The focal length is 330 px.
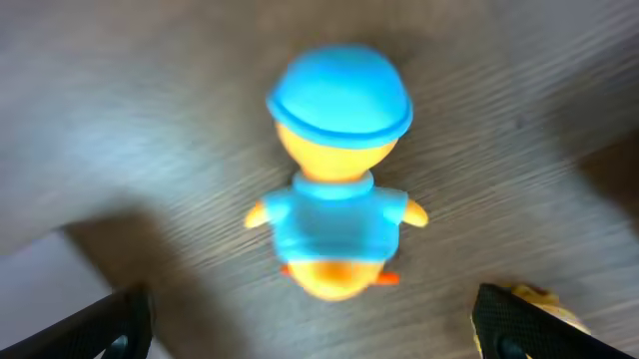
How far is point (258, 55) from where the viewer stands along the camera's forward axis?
0.149m

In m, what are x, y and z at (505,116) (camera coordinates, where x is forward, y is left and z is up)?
(0.147, -0.087, 0.029)

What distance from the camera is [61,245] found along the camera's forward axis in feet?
0.640

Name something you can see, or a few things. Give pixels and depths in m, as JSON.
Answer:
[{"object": "blue-capped duck toy", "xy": [337, 199], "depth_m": 0.132}]

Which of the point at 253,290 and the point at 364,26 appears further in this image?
the point at 253,290

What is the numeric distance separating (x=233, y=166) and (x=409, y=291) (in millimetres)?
120

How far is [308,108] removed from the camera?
11.0 cm

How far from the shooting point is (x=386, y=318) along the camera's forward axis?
0.191m

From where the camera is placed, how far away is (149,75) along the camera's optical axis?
15.7cm

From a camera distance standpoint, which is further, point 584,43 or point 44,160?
point 44,160

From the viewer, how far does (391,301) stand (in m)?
0.187

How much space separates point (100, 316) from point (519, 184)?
17.3cm

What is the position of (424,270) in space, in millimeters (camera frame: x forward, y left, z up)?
(178, -60, -51)

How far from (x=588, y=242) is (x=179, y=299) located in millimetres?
232

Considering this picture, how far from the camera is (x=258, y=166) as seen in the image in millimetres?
167

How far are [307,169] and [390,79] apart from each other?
46mm

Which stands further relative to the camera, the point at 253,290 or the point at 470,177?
the point at 253,290

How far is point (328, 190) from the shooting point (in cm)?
13.1
